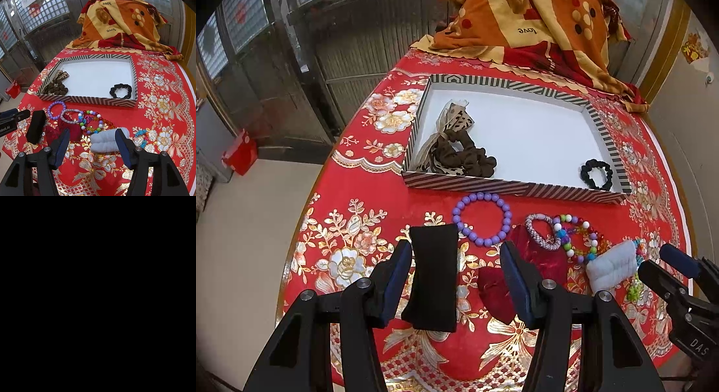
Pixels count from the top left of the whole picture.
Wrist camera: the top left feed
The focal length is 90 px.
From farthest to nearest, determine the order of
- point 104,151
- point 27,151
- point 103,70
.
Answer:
point 103,70 > point 27,151 > point 104,151

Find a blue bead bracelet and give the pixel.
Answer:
[141, 138]

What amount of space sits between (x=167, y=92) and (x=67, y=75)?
0.38 metres

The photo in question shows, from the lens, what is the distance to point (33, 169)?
157 millimetres

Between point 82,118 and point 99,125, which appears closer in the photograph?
point 99,125

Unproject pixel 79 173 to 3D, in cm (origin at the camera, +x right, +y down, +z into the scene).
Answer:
(-4.1, 17.2, 15.8)

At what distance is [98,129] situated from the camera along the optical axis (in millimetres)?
206

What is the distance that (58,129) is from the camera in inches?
8.34

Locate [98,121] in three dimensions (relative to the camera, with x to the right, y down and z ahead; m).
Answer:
(0.001, 0.061, 0.234)

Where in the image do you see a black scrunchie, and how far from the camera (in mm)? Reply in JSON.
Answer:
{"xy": [121, 91], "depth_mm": 279}

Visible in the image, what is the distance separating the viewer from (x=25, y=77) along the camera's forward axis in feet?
4.71

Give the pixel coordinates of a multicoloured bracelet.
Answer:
[98, 116]

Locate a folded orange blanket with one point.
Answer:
(117, 25)

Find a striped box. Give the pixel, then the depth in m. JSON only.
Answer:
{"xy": [90, 100], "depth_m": 0.252}

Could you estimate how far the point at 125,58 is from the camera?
0.35m

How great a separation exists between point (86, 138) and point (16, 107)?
7.375ft

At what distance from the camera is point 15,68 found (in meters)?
1.25

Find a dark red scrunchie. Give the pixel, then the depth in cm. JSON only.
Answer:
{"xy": [75, 129], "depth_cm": 21.1}

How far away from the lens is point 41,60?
1064mm

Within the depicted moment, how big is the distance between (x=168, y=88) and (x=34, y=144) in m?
0.48

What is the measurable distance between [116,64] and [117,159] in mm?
338

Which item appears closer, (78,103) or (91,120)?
(91,120)

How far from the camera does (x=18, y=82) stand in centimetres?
172.0
